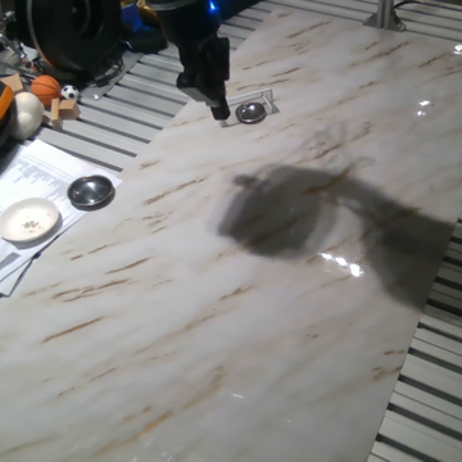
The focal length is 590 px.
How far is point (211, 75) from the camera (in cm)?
78.1
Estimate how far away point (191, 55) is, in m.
0.745
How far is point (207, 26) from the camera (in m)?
0.731
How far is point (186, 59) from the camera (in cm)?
75.2
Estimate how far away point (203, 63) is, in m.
0.768
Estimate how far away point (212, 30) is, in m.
0.739
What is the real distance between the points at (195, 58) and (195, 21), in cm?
4.7
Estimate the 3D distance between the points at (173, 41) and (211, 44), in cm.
5.8
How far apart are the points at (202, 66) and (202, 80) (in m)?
0.029
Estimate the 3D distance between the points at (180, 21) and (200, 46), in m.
0.049
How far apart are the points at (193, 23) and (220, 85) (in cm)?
11.2
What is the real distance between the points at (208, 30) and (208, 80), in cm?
7.3
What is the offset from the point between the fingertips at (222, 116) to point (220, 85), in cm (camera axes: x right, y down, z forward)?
0.0, -3.7, -2.9
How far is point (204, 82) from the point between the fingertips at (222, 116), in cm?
6.7
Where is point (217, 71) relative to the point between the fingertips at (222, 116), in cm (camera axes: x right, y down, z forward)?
-0.2, -5.3, -4.3
